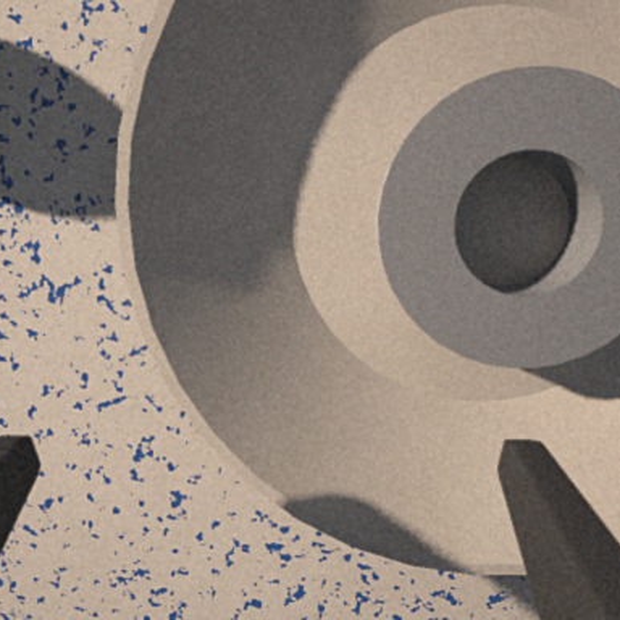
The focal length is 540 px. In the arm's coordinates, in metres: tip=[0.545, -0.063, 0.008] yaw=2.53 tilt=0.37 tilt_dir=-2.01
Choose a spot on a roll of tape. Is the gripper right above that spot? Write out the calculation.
Roll of tape: pixel (601, 196)
Where the gripper would land: (290, 394)
Error right in the picture ≈ 0.070 m
Error up in the picture ≈ 0.050 m
Picture right, in the arm's axes = (cos(yaw), sin(yaw)) = (cos(2.53), sin(2.53)) = (-0.819, 0.574)
Picture up, in the arm's axes = (-sin(yaw), cos(yaw)) = (-0.574, -0.819)
Move = error right × picture right + error up × picture up = 0.070 × (-0.819, 0.574) + 0.050 × (-0.574, -0.819) = (-0.086, -0.001) m
Goal = tip + move = (0.545, -0.063) + (-0.086, -0.001) = (0.459, -0.064) m
Length of the move = √((-0.086)² + (-0.001)²) = 0.086 m
Lined up (within 0.02 m)? 0.086 ≥ 0.02, so no
